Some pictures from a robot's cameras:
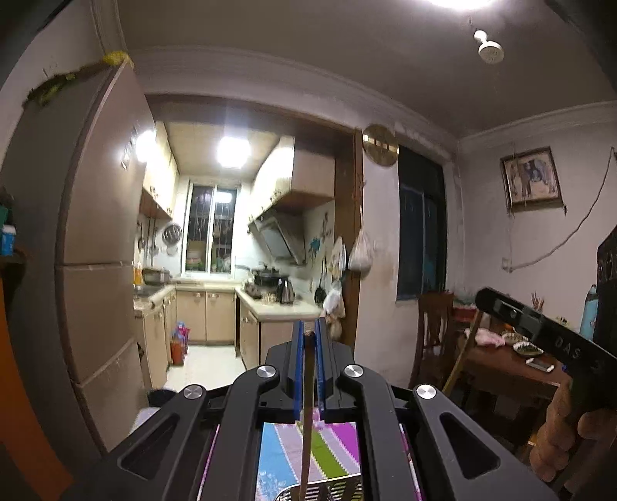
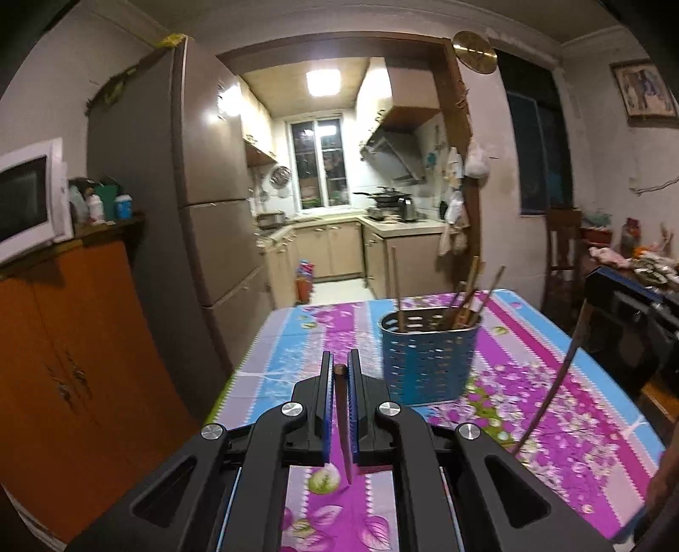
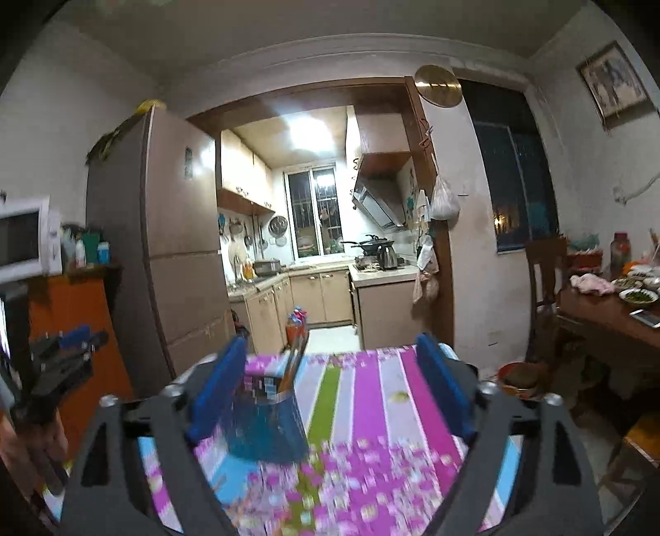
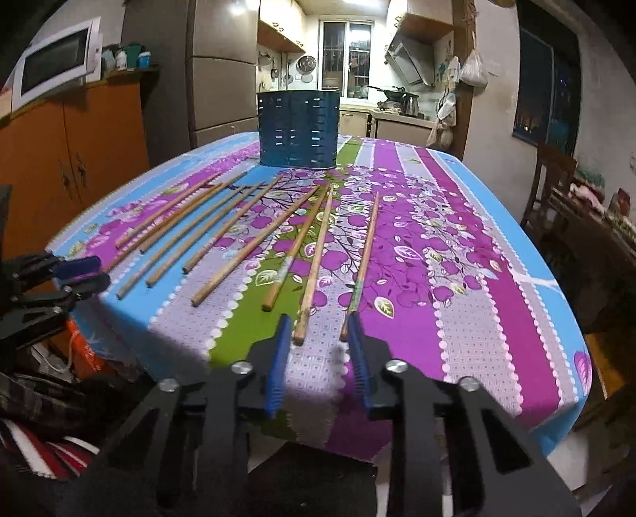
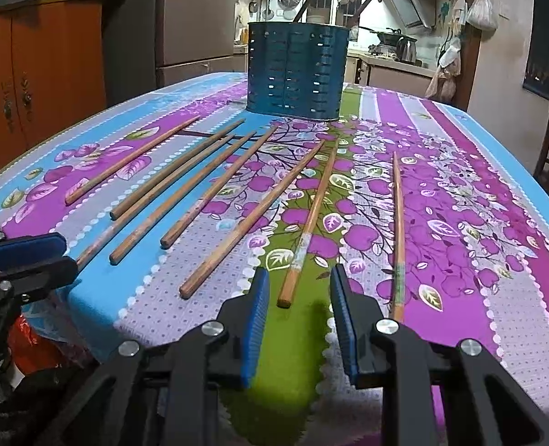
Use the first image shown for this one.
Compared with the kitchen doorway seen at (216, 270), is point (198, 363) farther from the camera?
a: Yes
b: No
b: No
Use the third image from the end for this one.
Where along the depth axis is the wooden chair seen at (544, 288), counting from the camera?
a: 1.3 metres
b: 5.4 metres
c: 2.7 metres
a: 1.3 metres
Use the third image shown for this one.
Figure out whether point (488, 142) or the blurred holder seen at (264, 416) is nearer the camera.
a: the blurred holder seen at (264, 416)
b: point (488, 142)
a: the blurred holder seen at (264, 416)
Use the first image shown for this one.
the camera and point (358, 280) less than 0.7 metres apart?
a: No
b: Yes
a: No
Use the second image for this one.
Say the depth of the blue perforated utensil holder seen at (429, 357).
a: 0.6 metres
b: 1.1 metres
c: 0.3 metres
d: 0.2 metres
c: 0.3 metres
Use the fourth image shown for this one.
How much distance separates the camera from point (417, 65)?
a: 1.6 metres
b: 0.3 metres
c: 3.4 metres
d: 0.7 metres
a: 1.6 metres
